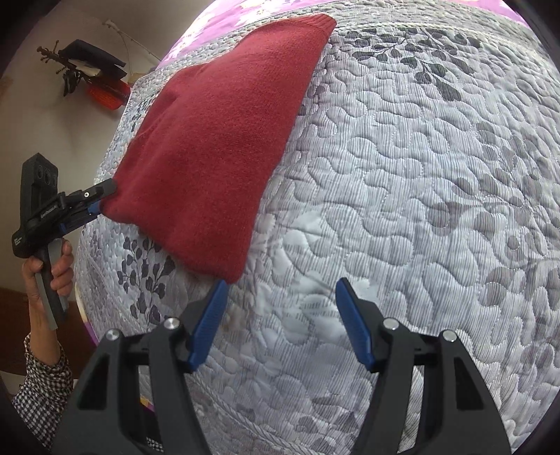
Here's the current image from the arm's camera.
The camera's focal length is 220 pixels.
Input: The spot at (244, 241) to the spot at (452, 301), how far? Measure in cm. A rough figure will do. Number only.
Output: 16
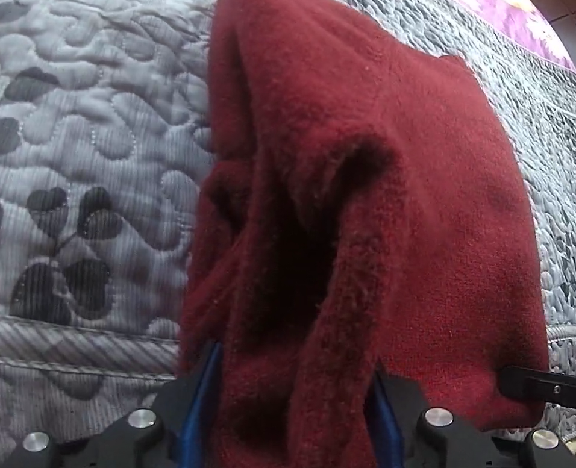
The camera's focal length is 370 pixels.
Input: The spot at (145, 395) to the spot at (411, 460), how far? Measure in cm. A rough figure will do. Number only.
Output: 10
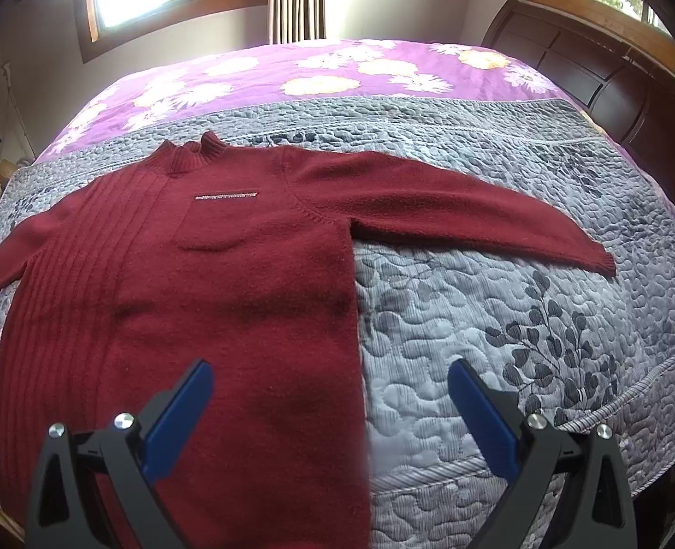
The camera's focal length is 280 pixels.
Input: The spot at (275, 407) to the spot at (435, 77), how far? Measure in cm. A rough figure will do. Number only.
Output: 87
